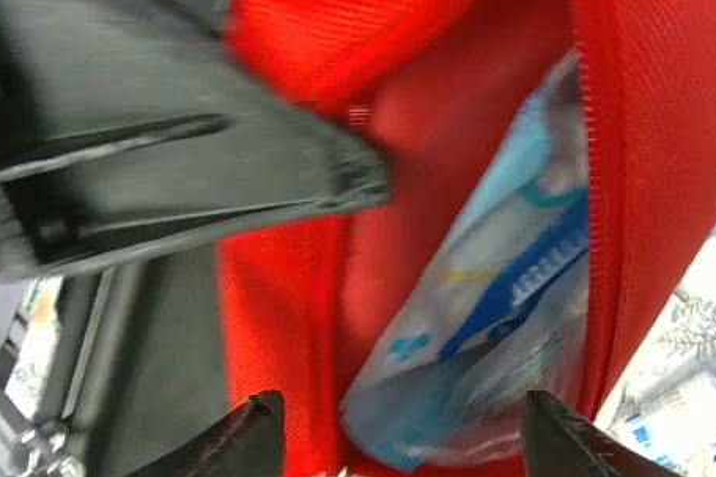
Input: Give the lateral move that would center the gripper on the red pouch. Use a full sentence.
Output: Taken left-right from the claw, the red pouch is located 1 millimeter to the right.
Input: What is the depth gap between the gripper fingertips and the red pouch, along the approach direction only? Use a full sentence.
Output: The approach depth from the fingertips to the red pouch is about 17 millimeters.
